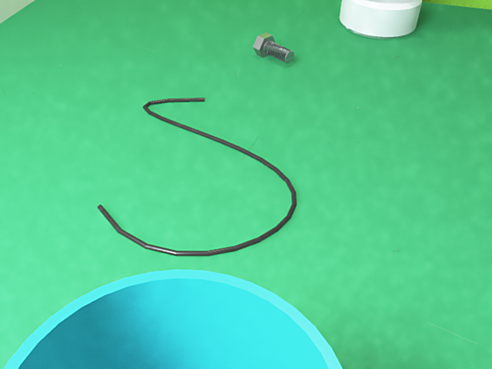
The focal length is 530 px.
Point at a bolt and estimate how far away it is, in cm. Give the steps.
Location: (272, 49)
Endpoints: (255, 40), (292, 59)
Size in pixels = √((292 - 255)² + (59 - 40)²) = 42 px
True size ≈ 3.8 cm
Depth = focal length · true size / size in pixels = 530 · 3.8 / 42 = 48.0 cm
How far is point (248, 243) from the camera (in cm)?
30.1
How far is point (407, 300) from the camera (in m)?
0.277
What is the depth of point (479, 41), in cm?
53.3
